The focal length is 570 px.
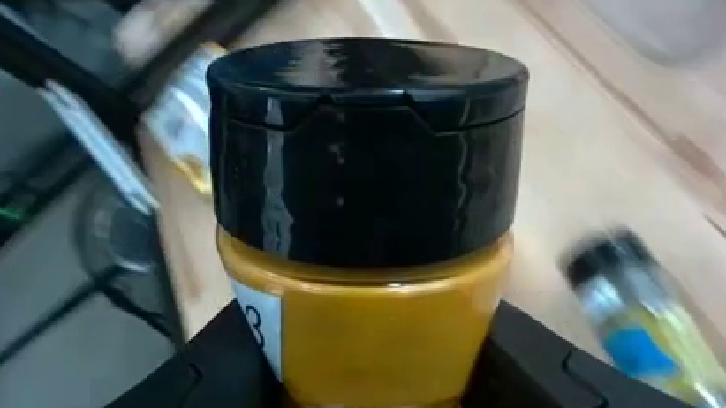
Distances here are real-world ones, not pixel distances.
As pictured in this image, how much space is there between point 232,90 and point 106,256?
1.25m

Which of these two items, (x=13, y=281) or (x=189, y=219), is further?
(x=13, y=281)

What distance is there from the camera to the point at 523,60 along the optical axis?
1.398 feet

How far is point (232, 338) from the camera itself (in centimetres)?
7.9

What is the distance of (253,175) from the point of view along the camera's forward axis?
0.07 meters

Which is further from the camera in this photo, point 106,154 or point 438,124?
point 106,154

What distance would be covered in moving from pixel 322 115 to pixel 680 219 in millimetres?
333

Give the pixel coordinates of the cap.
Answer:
(366, 163)

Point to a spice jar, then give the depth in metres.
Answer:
[359, 287], 0.067 metres

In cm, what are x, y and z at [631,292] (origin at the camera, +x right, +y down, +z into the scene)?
(13.2, 4.4, 29.5)

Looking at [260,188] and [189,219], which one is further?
[189,219]

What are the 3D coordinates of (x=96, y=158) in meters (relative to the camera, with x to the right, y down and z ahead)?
(-0.268, -0.046, 0.556)

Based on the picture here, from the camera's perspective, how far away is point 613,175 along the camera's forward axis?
0.37 m

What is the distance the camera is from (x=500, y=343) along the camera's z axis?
83 mm

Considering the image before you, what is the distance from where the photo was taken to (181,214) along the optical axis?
54.0cm

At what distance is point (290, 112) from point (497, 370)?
48 mm

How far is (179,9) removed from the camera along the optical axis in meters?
0.65

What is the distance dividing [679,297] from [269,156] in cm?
32.1

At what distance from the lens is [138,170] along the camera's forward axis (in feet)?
1.89
